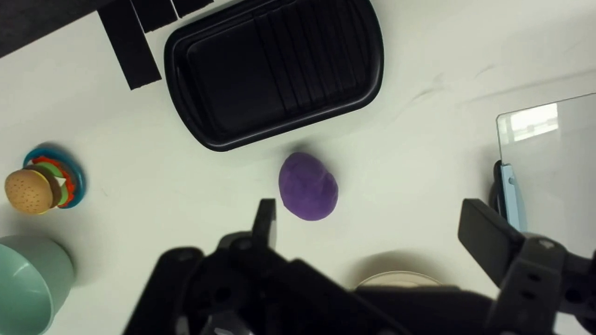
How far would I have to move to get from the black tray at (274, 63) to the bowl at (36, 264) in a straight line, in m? About 0.444 m.
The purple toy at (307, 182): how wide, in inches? Around 3.2 in across.
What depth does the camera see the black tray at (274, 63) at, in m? Its depth is about 0.412 m.
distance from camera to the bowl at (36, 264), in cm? It's about 49.1 cm away.
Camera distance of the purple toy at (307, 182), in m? Roughly 0.394 m.
